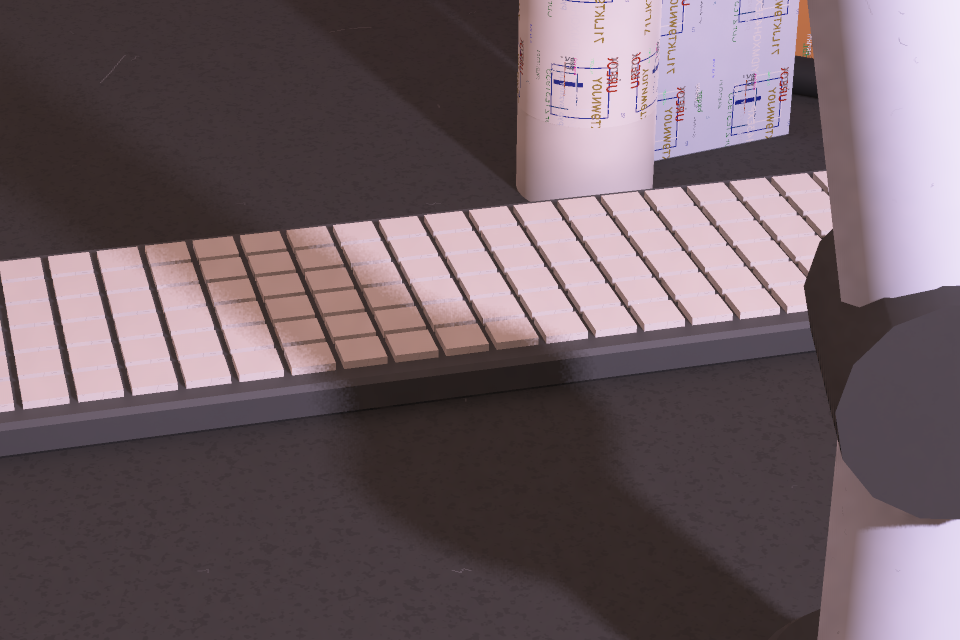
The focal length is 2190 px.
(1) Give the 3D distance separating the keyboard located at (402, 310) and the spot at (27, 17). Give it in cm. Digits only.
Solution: 40.8
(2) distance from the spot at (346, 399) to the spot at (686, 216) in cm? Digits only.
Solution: 18.7
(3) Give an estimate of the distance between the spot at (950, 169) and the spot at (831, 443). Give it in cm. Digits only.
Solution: 28.2
